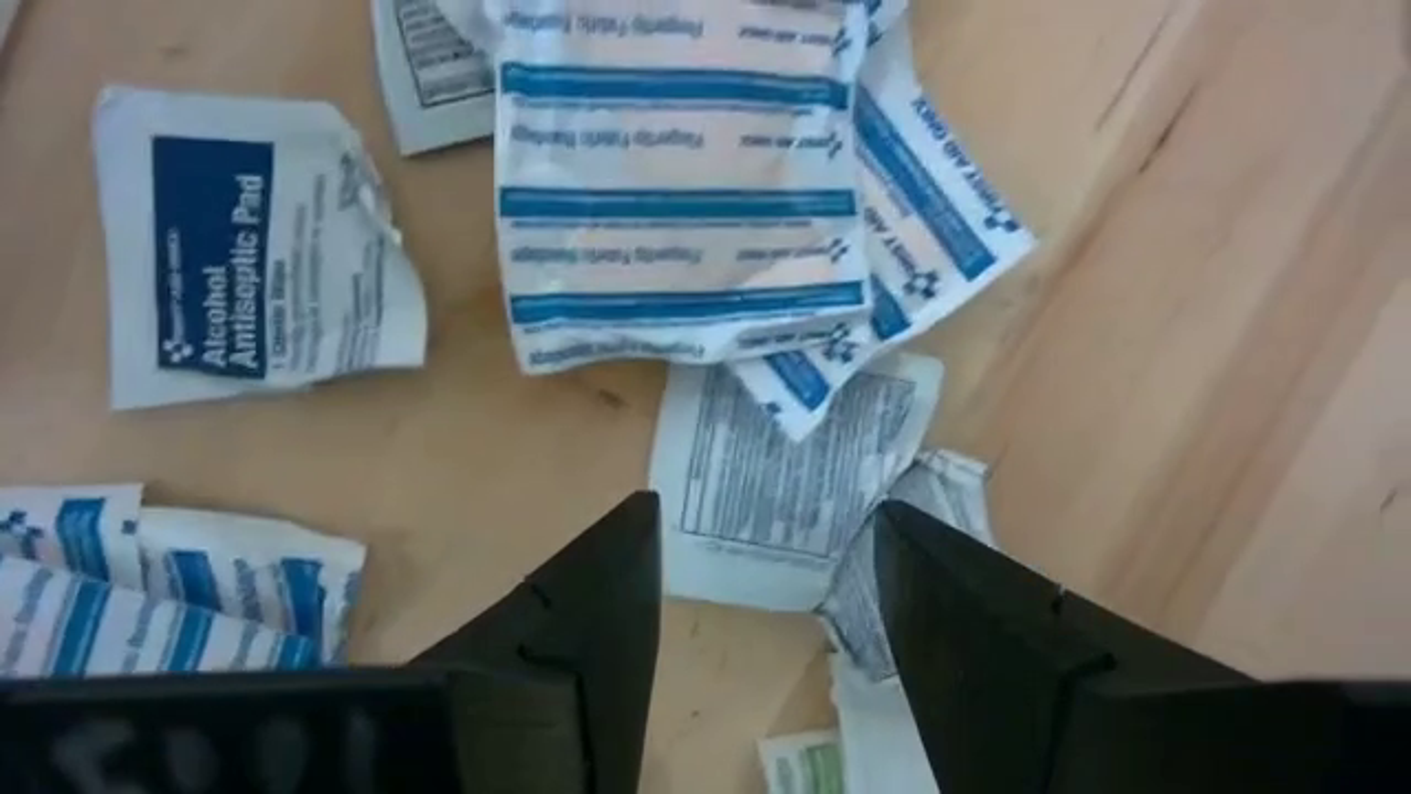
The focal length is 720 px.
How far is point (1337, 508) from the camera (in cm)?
15.2
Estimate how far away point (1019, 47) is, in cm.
12.8
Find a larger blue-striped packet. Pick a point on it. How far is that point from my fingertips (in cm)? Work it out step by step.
Where the fingertips would meet: at (777, 528), depth ≈ 11.0 cm
Larger blue-striped packet: at (671, 188), depth ≈ 11.3 cm
Forward = object depth - fingertip depth = 11.3 - 11.0 = 0.3 cm
Right of the fingertips ≈ -1.6 cm
Down from the fingertips ≈ -5.3 cm
Straight-line distance = sqrt(forward^2 + right^2 + down^2) = sqrt(0.3^2 + (-1.6)^2 + (-5.3)^2) = 5.5 cm
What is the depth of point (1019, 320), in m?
0.136
